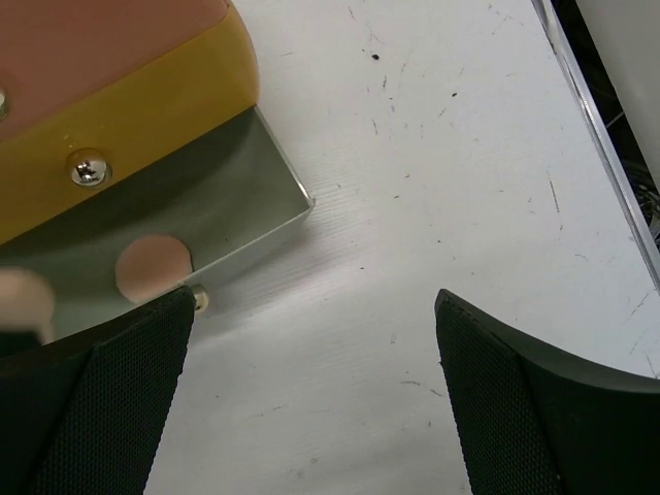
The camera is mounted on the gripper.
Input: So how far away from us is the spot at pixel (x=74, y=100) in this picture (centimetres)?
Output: 19.1 centimetres
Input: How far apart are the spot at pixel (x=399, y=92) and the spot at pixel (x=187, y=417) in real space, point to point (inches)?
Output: 13.6 inches
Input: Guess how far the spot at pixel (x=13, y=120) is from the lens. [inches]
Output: 7.2 inches
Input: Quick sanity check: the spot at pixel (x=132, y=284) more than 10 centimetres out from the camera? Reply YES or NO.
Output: YES
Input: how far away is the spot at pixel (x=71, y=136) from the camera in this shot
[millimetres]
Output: 209 millimetres
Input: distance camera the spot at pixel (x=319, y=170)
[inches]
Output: 14.4 inches
